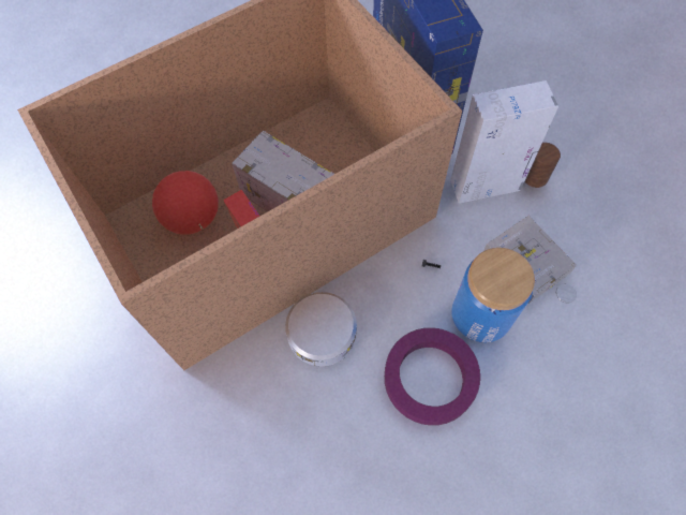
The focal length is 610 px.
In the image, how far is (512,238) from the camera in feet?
2.542

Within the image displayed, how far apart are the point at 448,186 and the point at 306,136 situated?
216 mm

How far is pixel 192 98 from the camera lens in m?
0.752

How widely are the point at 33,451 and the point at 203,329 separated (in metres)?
0.245

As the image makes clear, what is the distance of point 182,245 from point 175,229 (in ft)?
0.145

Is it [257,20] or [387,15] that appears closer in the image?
[257,20]

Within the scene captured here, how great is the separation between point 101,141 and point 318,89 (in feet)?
1.036

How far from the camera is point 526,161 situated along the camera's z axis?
769 mm

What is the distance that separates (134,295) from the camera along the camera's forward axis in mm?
541

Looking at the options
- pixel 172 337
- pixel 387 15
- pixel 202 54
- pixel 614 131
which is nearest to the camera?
pixel 172 337

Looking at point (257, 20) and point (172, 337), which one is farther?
point (257, 20)

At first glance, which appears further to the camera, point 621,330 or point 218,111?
point 218,111

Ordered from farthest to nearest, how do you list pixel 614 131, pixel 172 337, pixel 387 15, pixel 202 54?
pixel 614 131, pixel 387 15, pixel 202 54, pixel 172 337

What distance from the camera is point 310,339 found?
71.3 centimetres

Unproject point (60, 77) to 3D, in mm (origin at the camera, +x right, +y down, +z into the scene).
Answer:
(-435, -276, 939)

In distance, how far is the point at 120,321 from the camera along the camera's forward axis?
764mm

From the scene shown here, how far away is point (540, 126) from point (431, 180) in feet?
0.457

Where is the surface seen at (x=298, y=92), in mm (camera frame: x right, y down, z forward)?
(-63, -232, 861)

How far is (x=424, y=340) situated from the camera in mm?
722

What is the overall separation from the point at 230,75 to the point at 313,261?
26.0 cm

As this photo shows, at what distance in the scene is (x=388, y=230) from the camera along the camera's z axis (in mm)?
760

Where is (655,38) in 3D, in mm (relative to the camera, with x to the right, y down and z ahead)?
(488, -343, 954)

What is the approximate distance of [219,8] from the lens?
3.275ft
